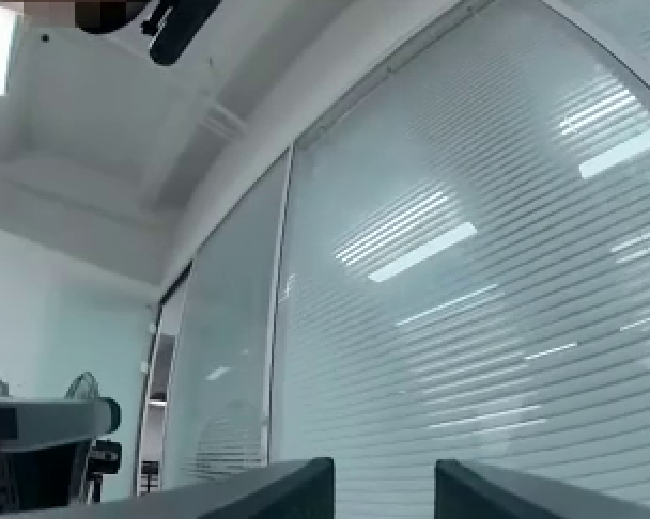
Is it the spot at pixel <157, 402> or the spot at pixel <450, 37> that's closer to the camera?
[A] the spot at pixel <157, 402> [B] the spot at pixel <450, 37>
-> B
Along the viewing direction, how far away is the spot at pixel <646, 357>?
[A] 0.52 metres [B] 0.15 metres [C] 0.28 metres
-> C
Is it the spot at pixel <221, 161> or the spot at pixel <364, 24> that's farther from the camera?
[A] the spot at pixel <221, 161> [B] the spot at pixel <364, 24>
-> A
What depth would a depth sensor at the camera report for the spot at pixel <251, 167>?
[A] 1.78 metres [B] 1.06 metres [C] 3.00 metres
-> A
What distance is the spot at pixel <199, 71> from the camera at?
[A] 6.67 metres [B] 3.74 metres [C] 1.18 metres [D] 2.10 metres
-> D
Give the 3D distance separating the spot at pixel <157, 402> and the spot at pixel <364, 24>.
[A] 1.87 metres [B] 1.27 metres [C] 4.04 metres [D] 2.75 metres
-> D
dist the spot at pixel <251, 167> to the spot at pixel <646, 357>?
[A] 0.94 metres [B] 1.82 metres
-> B
